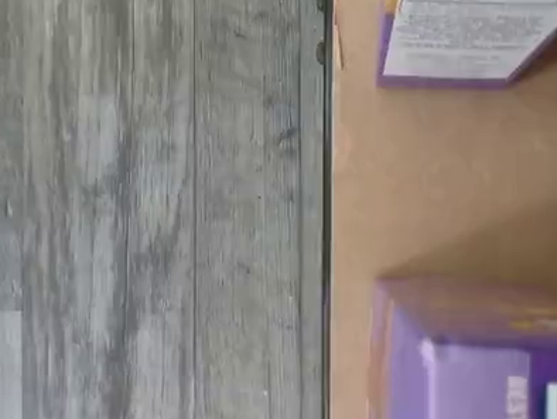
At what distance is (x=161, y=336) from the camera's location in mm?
380

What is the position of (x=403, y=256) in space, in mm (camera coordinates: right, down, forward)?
(45, 17, 305)

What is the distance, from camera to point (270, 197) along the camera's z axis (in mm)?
379

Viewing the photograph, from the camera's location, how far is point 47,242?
385 millimetres

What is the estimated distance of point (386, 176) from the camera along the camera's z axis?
0.306m

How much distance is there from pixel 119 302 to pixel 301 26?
14.6cm

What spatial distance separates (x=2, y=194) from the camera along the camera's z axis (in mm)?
387

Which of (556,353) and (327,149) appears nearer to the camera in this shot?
(556,353)

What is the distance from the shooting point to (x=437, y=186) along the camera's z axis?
0.304 metres

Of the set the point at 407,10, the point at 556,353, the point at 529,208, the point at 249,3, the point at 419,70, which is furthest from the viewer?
the point at 249,3

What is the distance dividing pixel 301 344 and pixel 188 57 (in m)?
0.137

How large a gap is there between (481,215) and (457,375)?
205 mm

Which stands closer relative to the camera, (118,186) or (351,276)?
(351,276)

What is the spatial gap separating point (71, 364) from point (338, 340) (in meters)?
0.137

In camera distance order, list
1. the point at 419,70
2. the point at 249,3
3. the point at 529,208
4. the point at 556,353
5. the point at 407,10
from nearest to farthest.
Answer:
the point at 556,353
the point at 407,10
the point at 419,70
the point at 529,208
the point at 249,3

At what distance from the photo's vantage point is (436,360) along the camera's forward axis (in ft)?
0.344

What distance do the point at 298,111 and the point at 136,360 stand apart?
13.2 cm

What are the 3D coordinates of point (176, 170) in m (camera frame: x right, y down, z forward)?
(-0.045, -0.017, 0.382)

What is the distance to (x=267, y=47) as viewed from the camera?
1.249ft

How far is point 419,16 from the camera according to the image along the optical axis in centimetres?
20.8

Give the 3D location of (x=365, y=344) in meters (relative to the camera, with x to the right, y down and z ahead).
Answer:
(0.031, 0.049, 0.303)

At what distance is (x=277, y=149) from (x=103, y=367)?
12.3 cm
